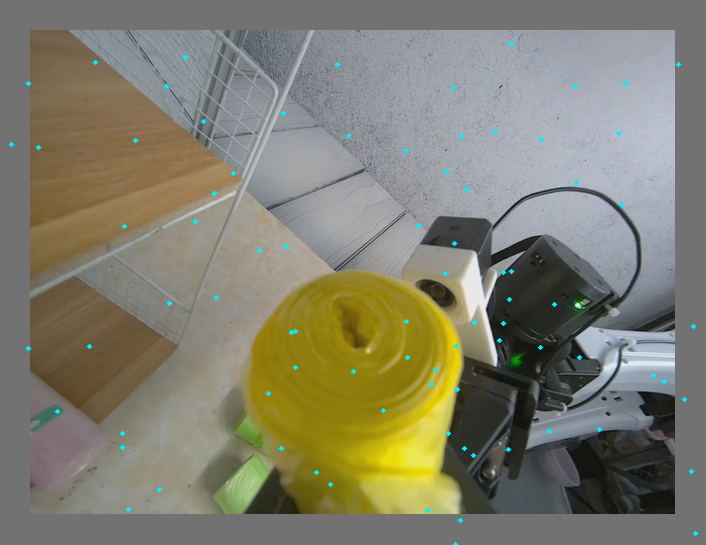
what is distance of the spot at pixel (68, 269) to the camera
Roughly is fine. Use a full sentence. Judging by eye, the spot at pixel (68, 269) is 5 inches from the camera.
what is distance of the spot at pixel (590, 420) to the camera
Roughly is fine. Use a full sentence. The camera is separated from the spot at pixel (590, 420) by 12 inches.
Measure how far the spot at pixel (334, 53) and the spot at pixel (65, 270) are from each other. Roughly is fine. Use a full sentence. The segment joining the spot at pixel (334, 53) and the spot at pixel (65, 270) has a length of 22 inches.
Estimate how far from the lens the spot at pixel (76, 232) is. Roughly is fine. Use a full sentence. The distance from the camera to the spot at pixel (76, 232) is 5 inches.
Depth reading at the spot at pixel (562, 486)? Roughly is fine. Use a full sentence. From where the picture was taken, the spot at pixel (562, 486) is about 27 inches away.
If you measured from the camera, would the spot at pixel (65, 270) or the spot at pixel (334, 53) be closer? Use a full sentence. Of the spot at pixel (65, 270) and the spot at pixel (334, 53), the one in front from the camera's view is the spot at pixel (65, 270).
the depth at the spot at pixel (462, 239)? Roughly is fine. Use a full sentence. The spot at pixel (462, 239) lies at roughly 5 inches from the camera.
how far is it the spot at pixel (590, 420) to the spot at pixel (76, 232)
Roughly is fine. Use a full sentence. The Euclidean distance from the spot at pixel (590, 420) to the spot at pixel (76, 232) measures 19 inches.
